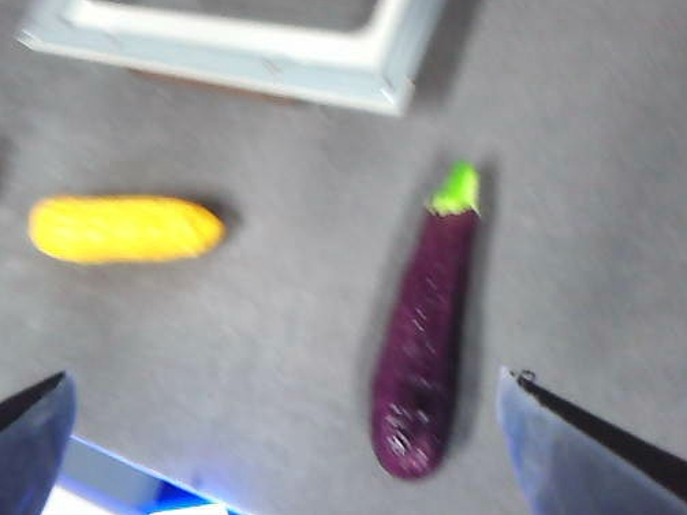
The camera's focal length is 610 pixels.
| range to the yellow corn cob near (73, 228) | 39.5 centimeters |
| the vegetable near (415, 376) depth (from camera) | 31.6 centimeters |
| the vegetable near (415, 376) offset from gripper (L/R) | right: 6.2 centimeters |
| left/right shift for the yellow corn cob near (73, 228) | left: 14.1 centimeters |
